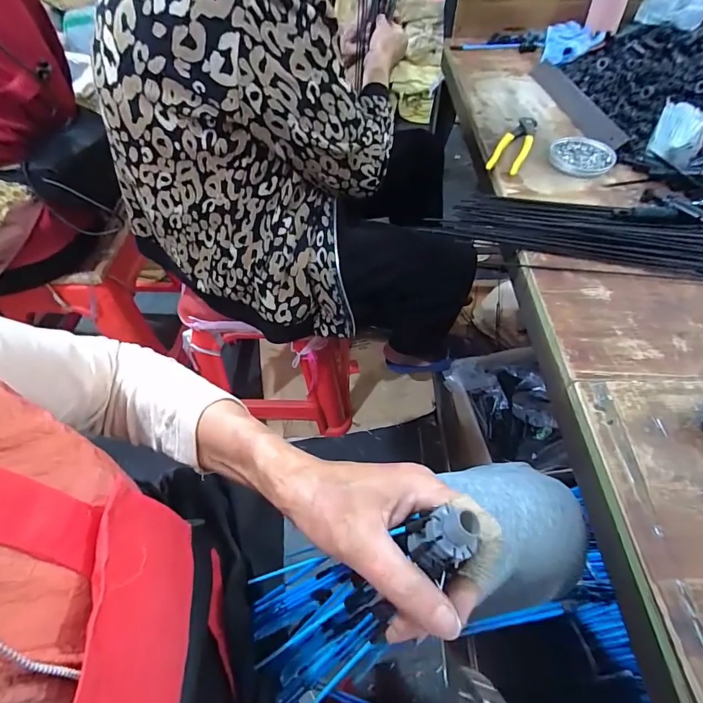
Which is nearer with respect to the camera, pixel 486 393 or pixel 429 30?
pixel 486 393

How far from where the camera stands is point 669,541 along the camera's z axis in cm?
29.4

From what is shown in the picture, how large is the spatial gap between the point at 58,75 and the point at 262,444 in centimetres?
91.4

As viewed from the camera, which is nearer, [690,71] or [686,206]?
[686,206]

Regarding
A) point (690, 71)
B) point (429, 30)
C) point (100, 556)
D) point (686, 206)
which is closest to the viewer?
point (100, 556)

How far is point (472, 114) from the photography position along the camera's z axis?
0.67m

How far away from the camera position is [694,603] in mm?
272

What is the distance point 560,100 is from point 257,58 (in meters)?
0.53

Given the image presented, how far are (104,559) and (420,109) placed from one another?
2294mm

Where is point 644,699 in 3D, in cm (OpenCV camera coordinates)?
(46.2, 55.0, 63.4)

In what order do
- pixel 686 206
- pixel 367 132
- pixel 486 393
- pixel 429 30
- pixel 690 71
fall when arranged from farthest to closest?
pixel 429 30
pixel 486 393
pixel 690 71
pixel 367 132
pixel 686 206

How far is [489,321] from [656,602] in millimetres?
1105

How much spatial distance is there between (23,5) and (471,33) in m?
0.83

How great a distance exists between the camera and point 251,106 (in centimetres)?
50.1

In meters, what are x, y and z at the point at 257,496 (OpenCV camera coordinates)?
(-0.096, 0.148, 0.408)

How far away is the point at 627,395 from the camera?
0.37 metres

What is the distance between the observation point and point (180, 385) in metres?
0.33

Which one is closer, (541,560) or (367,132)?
(541,560)

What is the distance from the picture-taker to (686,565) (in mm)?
285

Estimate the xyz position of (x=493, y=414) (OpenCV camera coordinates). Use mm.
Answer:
(336, 149, 948)

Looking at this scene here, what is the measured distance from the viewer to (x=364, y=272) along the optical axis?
683 mm

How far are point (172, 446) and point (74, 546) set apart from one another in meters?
0.15

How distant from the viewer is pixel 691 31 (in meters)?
0.73
